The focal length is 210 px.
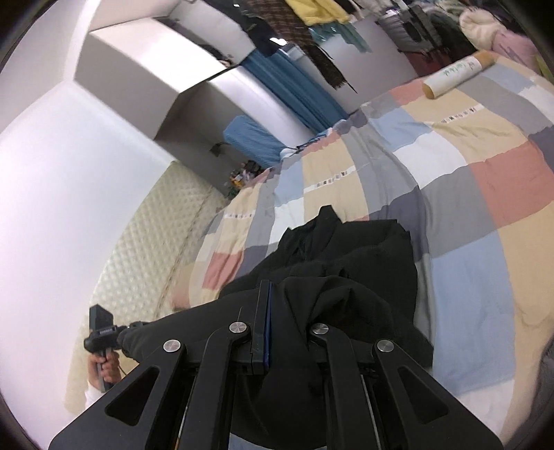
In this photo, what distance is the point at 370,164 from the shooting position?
57.0 centimetres

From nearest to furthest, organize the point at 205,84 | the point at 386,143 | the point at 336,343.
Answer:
the point at 336,343 < the point at 386,143 < the point at 205,84

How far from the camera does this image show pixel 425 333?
0.792ft

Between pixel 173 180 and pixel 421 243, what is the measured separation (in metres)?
1.37

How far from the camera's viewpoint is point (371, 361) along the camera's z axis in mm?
63

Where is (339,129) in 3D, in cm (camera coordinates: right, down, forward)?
(27.9, -43.9, 82.1)

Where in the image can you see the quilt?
[484, 208]

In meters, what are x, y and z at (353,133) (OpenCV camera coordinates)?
(0.302, -0.372, 0.716)

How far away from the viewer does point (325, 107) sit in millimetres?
1849

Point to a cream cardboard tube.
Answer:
(457, 73)

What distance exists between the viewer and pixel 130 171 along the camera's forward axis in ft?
3.78

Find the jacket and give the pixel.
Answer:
[346,263]

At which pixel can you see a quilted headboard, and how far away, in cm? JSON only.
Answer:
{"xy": [138, 249], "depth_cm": 99.1}

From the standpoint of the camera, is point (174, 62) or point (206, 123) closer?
point (174, 62)

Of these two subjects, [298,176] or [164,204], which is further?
[164,204]

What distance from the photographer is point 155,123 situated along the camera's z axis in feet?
3.71

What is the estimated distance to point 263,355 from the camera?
0.230ft

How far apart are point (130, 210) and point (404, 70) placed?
2.65 metres

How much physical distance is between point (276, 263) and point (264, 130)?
1165 mm

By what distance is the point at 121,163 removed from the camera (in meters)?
1.11

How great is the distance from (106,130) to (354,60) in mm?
2232
